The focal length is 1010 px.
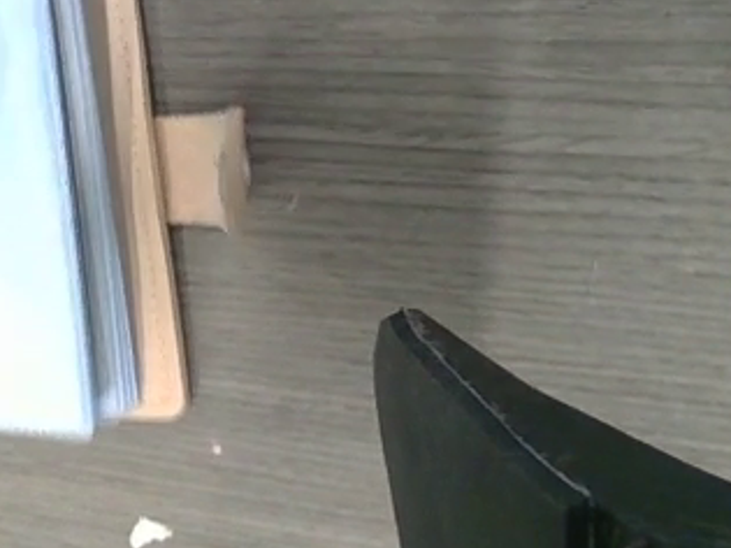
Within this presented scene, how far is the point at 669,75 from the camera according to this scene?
18.4 centimetres

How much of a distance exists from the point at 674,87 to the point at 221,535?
0.127m

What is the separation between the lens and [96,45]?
0.189m

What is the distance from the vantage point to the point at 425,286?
0.199 m

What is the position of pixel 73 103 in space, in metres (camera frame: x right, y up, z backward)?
(-0.055, 0.032, -0.181)

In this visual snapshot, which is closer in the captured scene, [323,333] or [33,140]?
[33,140]

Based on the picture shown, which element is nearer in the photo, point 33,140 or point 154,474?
point 33,140

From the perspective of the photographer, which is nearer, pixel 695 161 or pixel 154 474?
pixel 695 161

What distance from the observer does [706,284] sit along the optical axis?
19.2 cm

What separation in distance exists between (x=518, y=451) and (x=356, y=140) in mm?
109

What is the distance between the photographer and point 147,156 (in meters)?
0.197

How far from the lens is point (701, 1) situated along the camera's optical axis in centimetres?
18.1

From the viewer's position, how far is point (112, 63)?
0.192 m

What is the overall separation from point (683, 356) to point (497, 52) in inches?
2.54

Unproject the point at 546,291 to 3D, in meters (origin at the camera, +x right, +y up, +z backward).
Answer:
(0.033, -0.003, -0.196)

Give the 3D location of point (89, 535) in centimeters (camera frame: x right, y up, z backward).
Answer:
(-6.3, -5.9, -22.4)

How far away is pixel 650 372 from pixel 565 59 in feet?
0.196

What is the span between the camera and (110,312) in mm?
194

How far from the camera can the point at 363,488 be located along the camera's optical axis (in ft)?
0.692

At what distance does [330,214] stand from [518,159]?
3.7 centimetres
